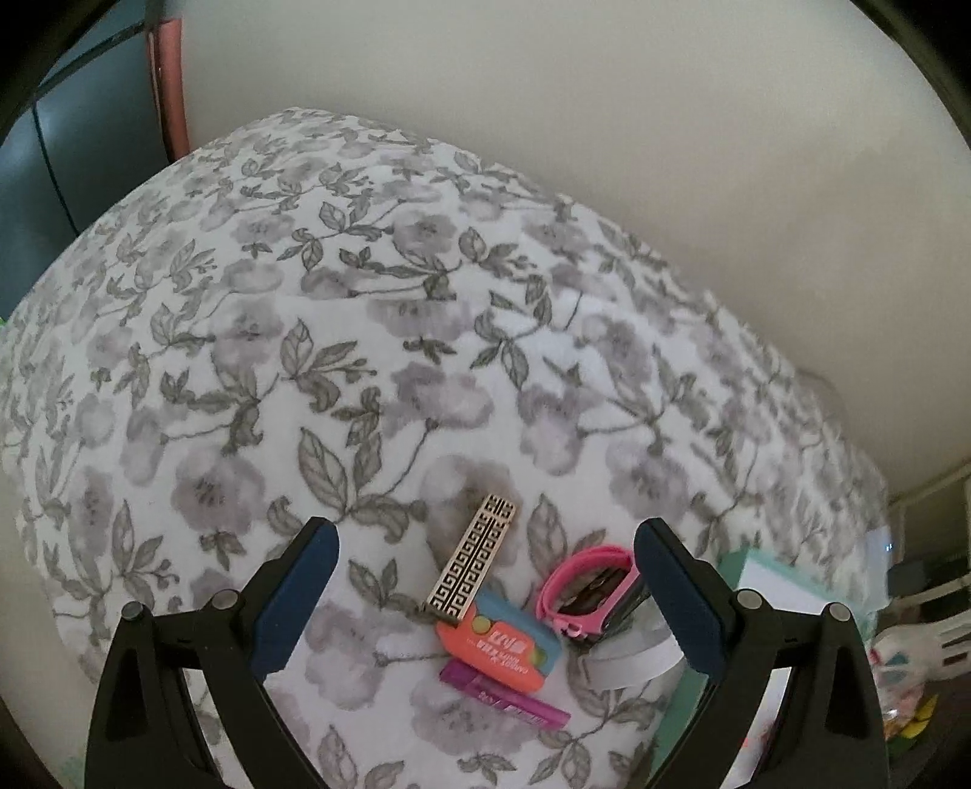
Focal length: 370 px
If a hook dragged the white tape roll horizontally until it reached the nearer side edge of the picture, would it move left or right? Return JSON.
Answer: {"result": "right"}
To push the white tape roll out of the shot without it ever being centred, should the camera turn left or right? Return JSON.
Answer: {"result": "left"}
